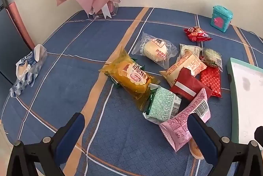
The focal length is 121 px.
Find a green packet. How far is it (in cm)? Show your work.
Pixel: (163, 105)
Edges: (157, 124), (167, 89)
Size in pixels = √((167 - 157)² + (124 - 89)²) = 36 px
Physical size ≈ 6.3 cm
Depth = focal length · physical size / size in pixels = 121 · 6.3 / 36 = 21.2 cm
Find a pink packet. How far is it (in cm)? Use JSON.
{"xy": [183, 127], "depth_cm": 15.5}
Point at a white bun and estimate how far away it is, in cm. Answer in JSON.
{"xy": [154, 51], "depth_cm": 25.9}
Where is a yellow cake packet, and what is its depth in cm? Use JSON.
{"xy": [134, 78], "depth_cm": 20.8}
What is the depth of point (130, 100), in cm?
24.2
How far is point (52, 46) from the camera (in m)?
0.400
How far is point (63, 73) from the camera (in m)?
0.304
